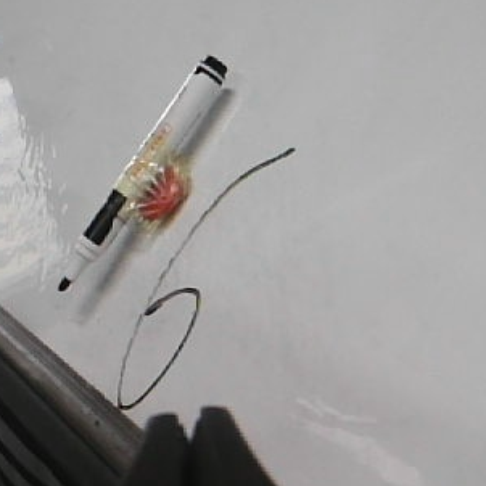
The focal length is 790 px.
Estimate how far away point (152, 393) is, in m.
0.359
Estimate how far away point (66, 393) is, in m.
0.395
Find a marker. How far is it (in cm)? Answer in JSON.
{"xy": [195, 97], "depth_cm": 38.9}
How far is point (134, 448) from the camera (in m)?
0.346
